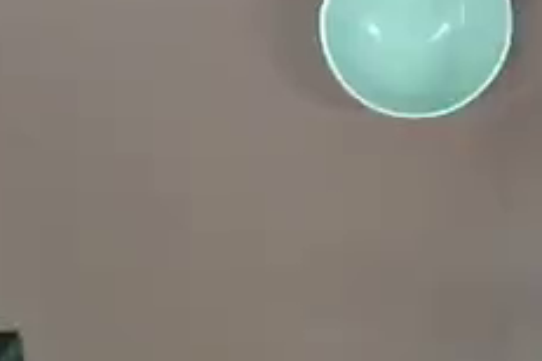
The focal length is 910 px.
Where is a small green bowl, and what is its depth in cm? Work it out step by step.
Position in the image: (418, 22)
Opposite edges: (320, 23), (515, 23)
Span in the image = 515 - 320 = 195 px
Real span: about 12.4 cm
Depth = focal length * real span / span in the image = 910 * 12.4 / 195 = 57.9 cm
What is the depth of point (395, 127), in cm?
64.0
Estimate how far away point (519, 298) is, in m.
0.663
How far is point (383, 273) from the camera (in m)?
0.659
